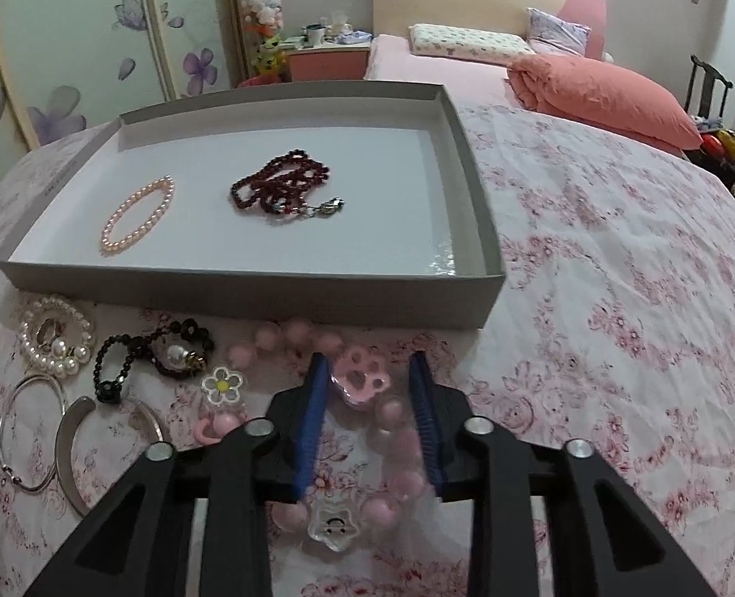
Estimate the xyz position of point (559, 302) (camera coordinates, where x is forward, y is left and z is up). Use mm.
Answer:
(147, -94, -3)

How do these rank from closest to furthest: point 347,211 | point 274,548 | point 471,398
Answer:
point 274,548 → point 471,398 → point 347,211

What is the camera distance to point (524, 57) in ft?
3.159

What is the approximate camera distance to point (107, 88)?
0.799 meters

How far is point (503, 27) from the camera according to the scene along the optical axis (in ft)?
4.623

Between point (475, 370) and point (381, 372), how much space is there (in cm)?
3.8

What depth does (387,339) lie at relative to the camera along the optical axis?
5.45 inches

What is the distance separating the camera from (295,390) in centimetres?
10.0

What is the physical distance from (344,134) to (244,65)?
7.346ft

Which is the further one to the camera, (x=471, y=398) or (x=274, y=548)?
(x=471, y=398)

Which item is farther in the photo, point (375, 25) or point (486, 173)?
point (375, 25)

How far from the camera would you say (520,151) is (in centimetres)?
23.1

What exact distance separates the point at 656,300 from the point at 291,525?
0.700ft

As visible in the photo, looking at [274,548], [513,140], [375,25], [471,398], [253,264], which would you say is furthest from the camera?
[375,25]

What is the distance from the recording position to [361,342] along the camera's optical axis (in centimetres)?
13.8

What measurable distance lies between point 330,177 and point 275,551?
199 mm

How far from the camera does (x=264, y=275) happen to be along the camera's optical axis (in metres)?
0.114

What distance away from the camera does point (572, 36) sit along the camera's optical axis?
1263mm

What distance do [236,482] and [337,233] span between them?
0.135 meters

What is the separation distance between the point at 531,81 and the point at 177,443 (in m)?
1.373

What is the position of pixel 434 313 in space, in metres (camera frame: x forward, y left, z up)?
(0.128, -0.026, -0.006)

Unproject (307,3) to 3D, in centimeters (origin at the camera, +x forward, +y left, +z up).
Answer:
(144.9, 37.4, 177.3)

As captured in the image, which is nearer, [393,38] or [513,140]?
[513,140]
